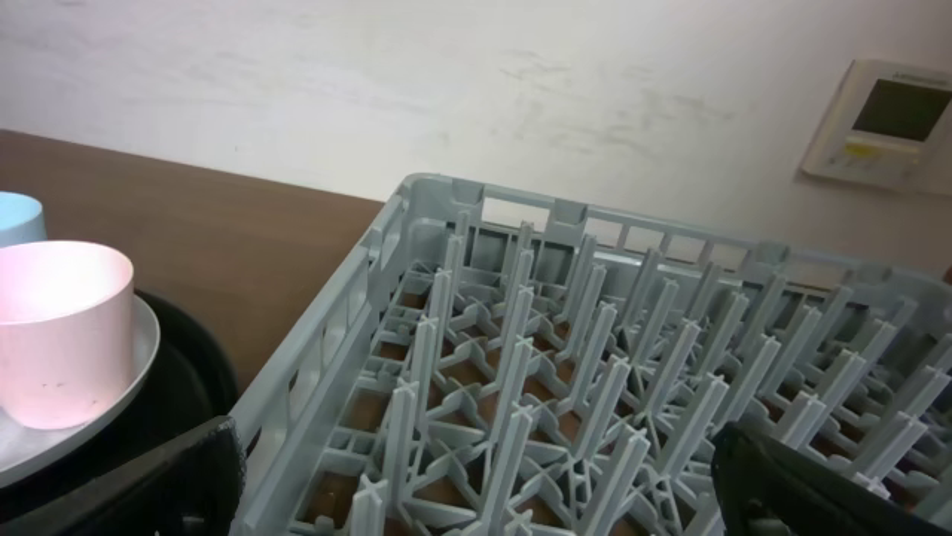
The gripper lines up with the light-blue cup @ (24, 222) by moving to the left.
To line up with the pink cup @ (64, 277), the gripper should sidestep left.
